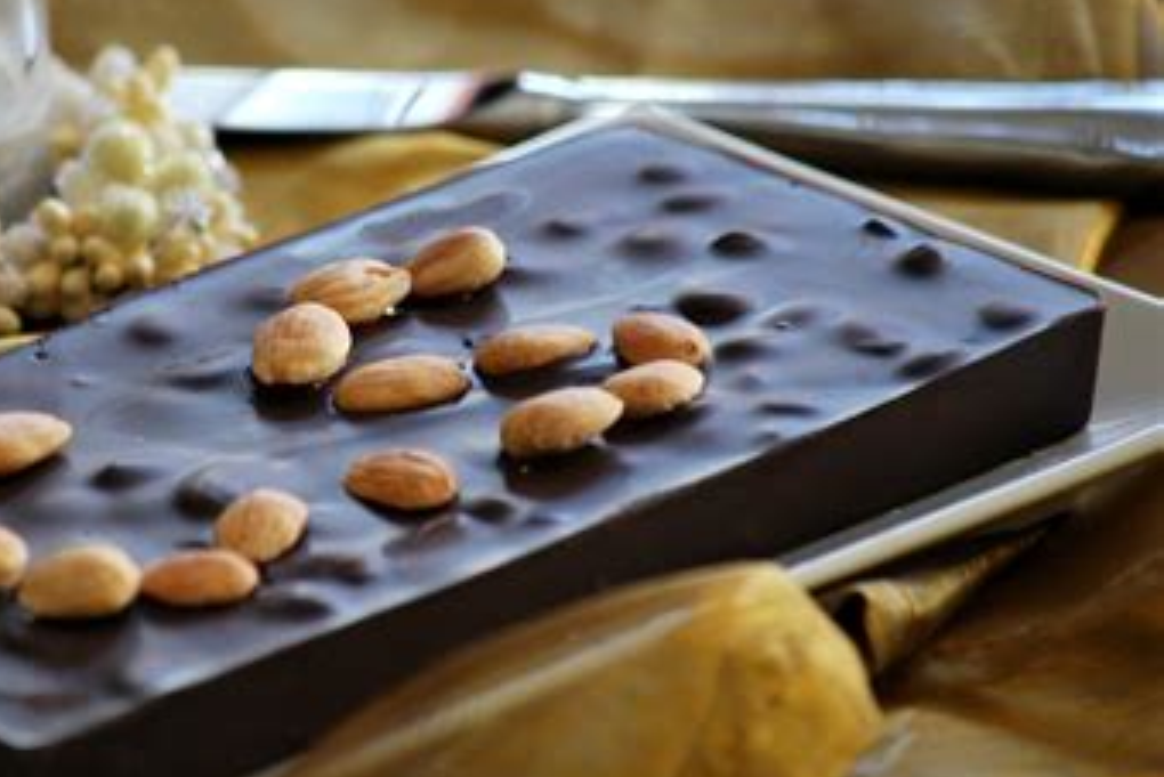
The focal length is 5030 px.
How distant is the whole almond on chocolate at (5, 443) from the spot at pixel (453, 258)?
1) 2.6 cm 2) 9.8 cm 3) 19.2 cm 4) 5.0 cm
2
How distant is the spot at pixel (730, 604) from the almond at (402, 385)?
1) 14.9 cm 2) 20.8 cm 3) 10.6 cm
3
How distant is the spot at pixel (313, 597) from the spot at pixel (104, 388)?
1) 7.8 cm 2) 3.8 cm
1
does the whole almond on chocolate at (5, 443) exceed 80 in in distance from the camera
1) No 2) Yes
1
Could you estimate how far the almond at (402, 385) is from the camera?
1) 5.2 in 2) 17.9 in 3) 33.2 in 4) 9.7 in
3
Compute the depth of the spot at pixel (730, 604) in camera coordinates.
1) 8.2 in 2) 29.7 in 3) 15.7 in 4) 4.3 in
2
